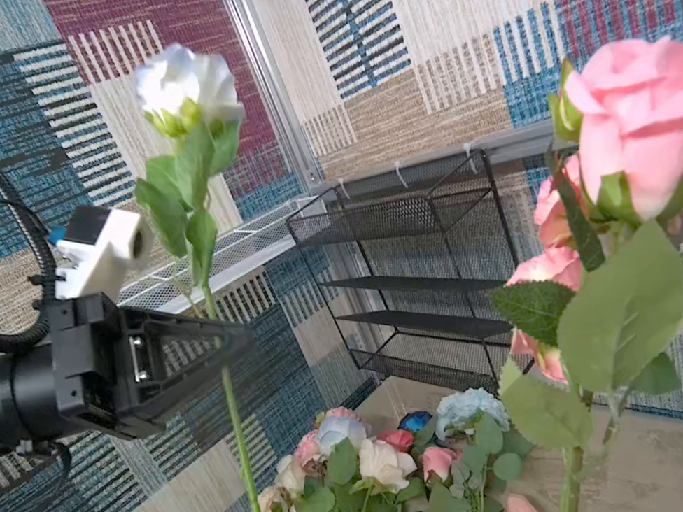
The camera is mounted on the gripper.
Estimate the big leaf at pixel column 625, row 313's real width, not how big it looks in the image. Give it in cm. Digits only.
4.6
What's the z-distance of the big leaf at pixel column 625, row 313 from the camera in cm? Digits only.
20.4
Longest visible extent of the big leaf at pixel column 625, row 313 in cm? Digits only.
6.6
